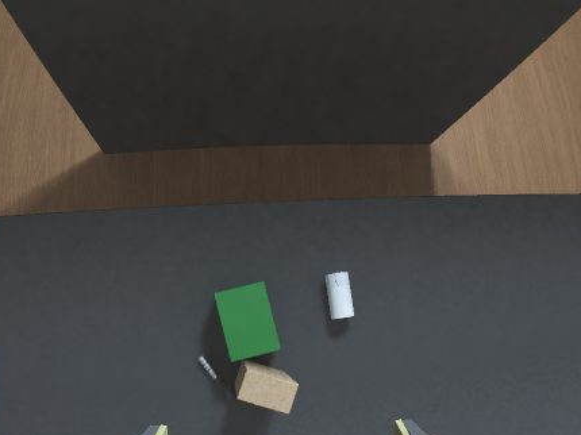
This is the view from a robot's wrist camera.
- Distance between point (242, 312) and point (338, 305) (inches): 4 in
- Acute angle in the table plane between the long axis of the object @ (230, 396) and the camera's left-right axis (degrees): 52 deg
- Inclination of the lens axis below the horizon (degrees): 75 deg
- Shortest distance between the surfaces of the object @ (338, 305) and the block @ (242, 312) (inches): 3 in
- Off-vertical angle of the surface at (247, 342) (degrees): 90 deg
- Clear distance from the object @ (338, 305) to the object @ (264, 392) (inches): 3 in
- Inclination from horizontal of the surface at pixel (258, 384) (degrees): 0 deg
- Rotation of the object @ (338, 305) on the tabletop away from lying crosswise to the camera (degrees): 81 deg
